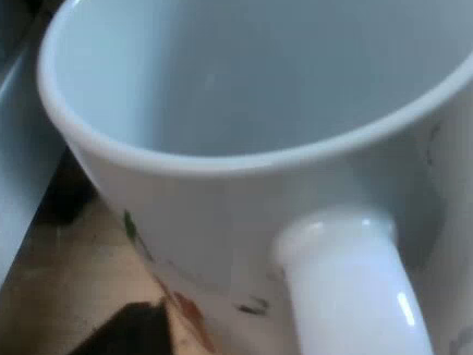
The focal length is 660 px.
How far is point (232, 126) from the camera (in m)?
0.171
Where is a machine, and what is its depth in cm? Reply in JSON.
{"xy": [2, 168], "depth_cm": 18.3}
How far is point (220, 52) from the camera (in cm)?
16.0
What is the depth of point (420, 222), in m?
0.110
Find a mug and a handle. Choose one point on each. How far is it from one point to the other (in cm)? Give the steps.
Mug: pixel (275, 81), depth: about 17.1 cm
Handle: pixel (351, 331), depth: about 8.7 cm
Offset across the image: about 4.9 cm
Depth offset = 17.1 - 8.7 = 8.4 cm
Straight-line distance = sqrt(offset across the image^2 + depth offset^2) = sqrt(4.9^2 + 8.4^2) = 9.7 cm
